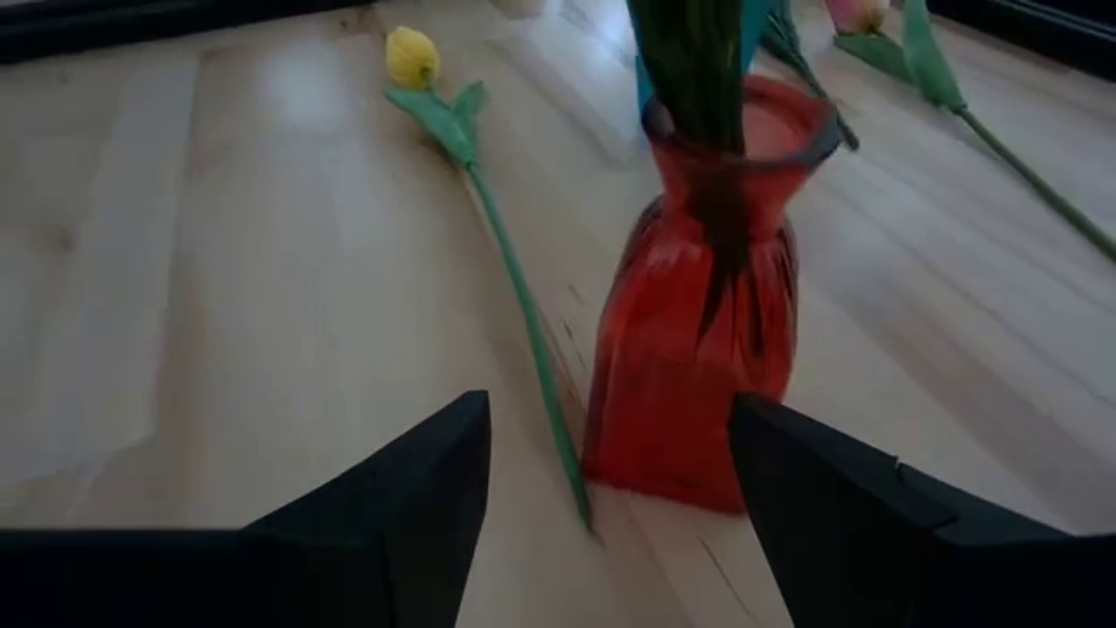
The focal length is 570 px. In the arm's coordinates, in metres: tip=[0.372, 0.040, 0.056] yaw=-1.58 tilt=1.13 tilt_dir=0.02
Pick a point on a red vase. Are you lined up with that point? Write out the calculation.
Red vase: pixel (696, 351)
Spot straight below the gripper: (619, 553)
Error right in the image ≈ 0.019 m
Error up in the image ≈ 0.021 m
Image right, in the arm's axes = (cos(yaw), sin(yaw)) = (cos(-1.58), sin(-1.58)) = (-0.009, -1.000)
Image up, in the arm's axes = (-sin(yaw), cos(yaw)) = (1.000, -0.009)
Move = error right * image right + error up * image up = 0.019 * (-0.009, -1.000) + 0.021 * (1.000, -0.009) = (0.021, -0.019) m
New position = tip + move = (0.372, 0.040) + (0.021, -0.019) = (0.393, 0.021) m
Length of the move = sqrt(0.021^2 + (-0.019)^2) = 0.028 m
Lined up (within 0.02 m)? 0.028 >= 0.02, so no
